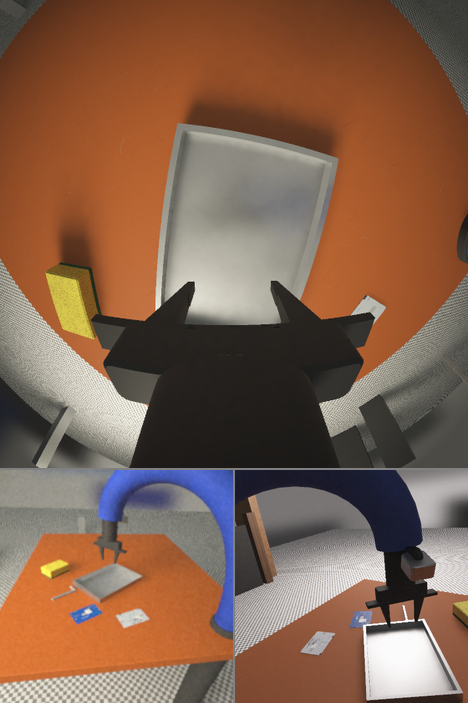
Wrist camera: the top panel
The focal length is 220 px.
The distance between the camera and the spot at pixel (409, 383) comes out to 121.7 centimetres.
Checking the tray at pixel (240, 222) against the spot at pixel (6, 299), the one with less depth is the tray at pixel (240, 222).
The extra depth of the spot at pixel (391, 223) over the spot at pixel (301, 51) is 4.8 centimetres.
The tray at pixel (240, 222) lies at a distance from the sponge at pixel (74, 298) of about 21.2 centimetres.
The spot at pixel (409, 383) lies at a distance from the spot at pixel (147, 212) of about 249.6 centimetres.
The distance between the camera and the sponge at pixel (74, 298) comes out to 19.9 centimetres.
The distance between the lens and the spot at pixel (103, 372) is 27.6 centimetres.
